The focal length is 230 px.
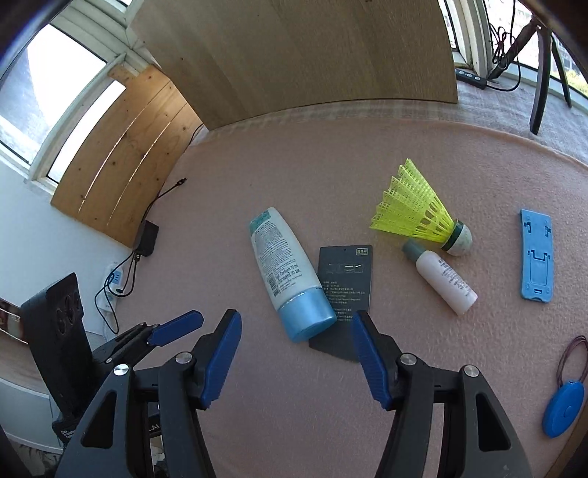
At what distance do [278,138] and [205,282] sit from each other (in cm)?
24.2

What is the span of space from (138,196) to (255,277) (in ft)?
1.50

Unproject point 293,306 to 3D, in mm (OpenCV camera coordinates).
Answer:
(-2, 41, 177)

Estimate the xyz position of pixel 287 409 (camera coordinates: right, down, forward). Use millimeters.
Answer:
(-7, 139, 172)

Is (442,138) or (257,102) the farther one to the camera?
(257,102)

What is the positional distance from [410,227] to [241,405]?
0.23 m

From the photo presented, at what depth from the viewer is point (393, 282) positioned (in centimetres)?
17.2

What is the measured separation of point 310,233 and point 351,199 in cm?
5.4

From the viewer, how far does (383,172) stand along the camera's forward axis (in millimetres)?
211

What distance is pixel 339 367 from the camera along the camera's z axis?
16.7cm

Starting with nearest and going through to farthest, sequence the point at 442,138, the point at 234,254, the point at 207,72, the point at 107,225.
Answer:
the point at 442,138 < the point at 234,254 < the point at 207,72 < the point at 107,225

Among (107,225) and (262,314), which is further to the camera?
(107,225)

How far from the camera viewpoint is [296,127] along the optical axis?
0.31m

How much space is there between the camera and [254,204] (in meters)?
0.29

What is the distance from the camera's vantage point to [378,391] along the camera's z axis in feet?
0.22

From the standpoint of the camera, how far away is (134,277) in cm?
39.3

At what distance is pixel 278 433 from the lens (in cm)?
16.5

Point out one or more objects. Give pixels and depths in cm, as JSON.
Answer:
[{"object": "worktop", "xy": [257, 177], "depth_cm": 30.9}, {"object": "dark card", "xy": [346, 291], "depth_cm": 18.8}]
